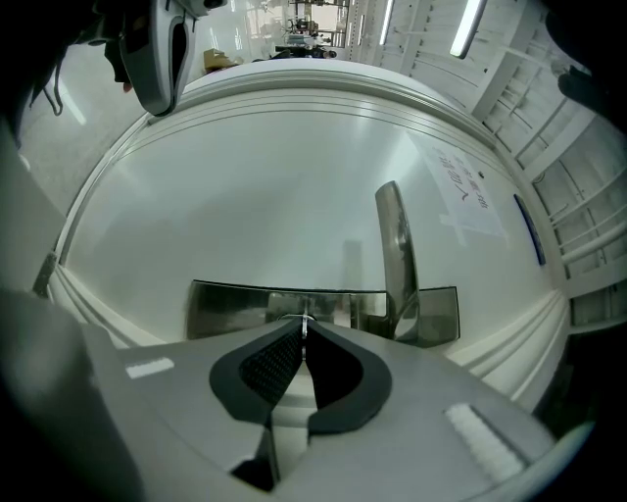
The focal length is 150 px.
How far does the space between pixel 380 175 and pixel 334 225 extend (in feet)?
0.44

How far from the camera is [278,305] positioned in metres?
0.14

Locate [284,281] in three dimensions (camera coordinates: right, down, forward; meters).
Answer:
(-0.029, 0.037, 0.151)

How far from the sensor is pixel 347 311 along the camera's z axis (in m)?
0.14

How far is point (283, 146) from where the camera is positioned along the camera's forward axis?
0.24 metres

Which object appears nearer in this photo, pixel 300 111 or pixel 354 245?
pixel 354 245

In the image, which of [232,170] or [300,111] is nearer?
[232,170]

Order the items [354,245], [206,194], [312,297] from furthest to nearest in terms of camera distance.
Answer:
[206,194] → [354,245] → [312,297]

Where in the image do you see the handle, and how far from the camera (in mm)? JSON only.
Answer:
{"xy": [391, 244], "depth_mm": 104}

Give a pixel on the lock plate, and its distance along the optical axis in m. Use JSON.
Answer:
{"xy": [235, 308], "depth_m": 0.131}

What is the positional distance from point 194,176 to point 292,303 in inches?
10.95

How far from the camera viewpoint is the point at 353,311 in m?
0.14

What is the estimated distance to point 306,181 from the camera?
0.20m

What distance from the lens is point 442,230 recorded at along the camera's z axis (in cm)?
18.4

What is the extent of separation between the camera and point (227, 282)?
147mm

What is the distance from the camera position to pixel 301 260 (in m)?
0.16

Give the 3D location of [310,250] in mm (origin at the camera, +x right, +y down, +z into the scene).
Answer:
(-3, 4, 166)

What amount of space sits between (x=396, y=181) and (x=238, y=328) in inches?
11.70

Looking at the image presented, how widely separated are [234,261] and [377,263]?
165 mm

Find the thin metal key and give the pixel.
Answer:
(306, 327)
